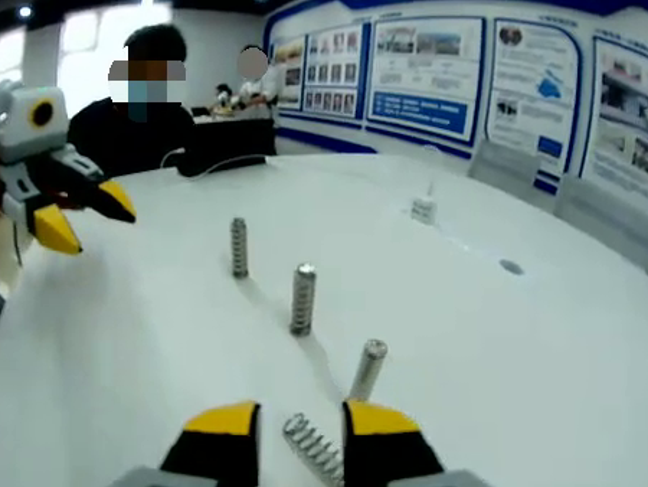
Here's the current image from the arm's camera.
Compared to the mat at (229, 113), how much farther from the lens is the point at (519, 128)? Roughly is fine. I can't tell, because I don't see any mat.
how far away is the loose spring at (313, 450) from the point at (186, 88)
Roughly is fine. 4.8 m.
